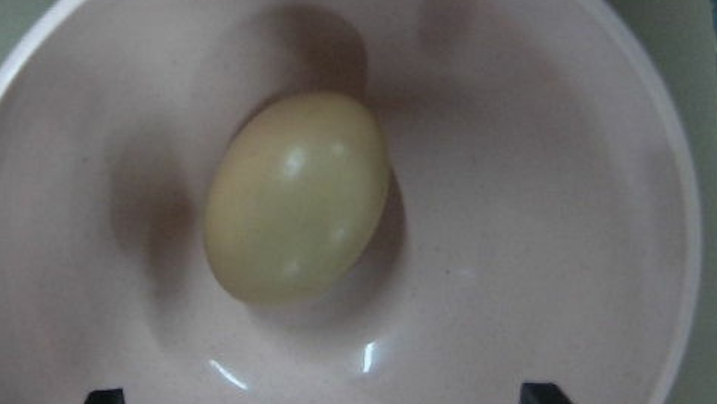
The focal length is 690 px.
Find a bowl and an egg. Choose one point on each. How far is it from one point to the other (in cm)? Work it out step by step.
Bowl: at (534, 255), depth ~ 18.4 cm
Egg: at (300, 180), depth ~ 16.8 cm
Gap across the image ~ 6.6 cm
Depth gap = 18.4 - 16.8 = 1.6 cm
Straight-line distance = sqrt(gap across the image**2 + depth gap**2) = sqrt(6.6**2 + 1.6**2) = 6.8 cm
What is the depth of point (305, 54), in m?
0.185
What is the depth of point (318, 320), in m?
0.201
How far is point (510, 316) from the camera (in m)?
0.188
